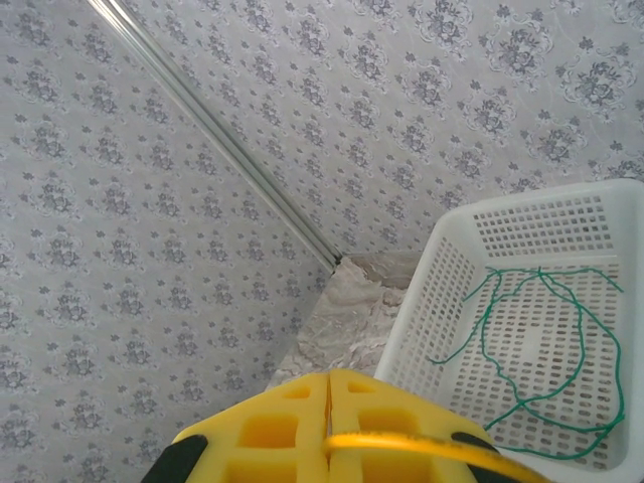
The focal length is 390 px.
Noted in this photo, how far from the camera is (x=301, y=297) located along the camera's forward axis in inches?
35.95

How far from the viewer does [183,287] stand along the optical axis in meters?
0.730

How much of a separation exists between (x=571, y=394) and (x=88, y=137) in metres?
0.772

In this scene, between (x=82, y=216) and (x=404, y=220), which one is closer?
(x=82, y=216)

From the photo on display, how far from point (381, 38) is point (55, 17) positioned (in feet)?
1.720

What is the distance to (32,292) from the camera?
57.9cm

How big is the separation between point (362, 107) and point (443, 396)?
0.421 m

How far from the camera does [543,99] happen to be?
445 millimetres

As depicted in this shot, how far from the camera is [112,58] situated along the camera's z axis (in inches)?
26.31

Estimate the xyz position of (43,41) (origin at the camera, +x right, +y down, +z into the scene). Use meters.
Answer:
(-0.435, -0.311, 0.605)

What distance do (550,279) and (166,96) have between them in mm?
711

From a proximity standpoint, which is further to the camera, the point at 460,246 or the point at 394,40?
the point at 460,246

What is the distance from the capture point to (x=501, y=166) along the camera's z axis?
1.774 ft

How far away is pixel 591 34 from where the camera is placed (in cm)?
37.8

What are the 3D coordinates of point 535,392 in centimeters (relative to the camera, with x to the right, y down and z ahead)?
(24.4, 17.4, 44.8)

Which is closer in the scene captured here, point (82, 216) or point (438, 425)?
point (438, 425)

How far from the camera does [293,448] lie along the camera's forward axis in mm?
61
